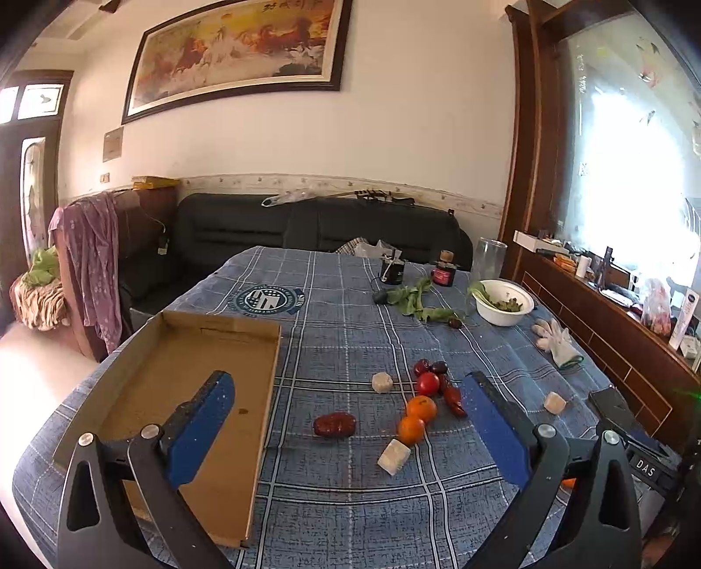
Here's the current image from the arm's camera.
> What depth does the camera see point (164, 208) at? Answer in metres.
1.436 m
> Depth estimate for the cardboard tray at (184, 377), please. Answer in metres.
0.289 m
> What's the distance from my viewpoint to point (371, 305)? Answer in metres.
0.547 m
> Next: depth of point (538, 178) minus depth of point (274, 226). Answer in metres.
-0.428 m
